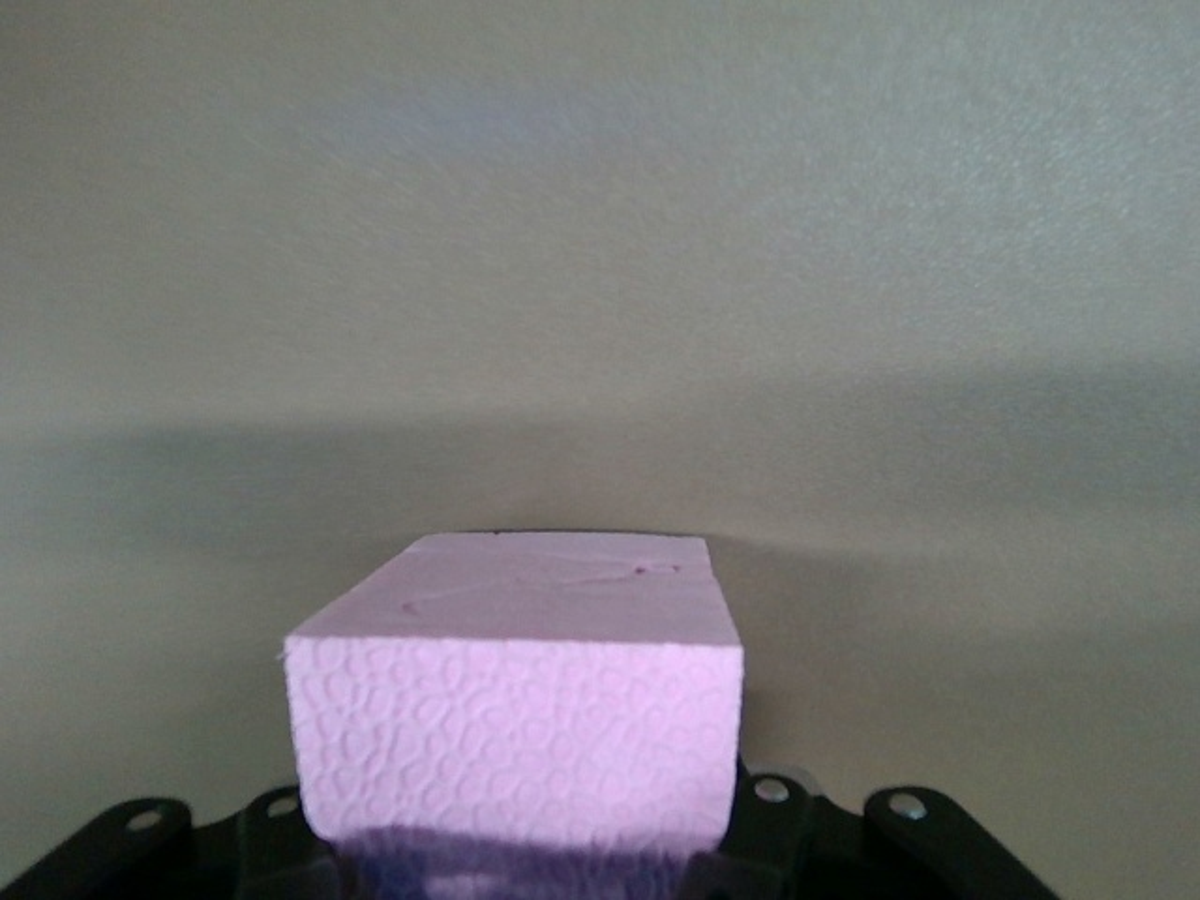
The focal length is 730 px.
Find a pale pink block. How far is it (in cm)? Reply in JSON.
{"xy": [531, 689], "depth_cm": 9.7}
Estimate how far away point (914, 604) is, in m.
0.16
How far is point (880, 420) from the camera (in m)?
0.16
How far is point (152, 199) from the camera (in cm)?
15.9
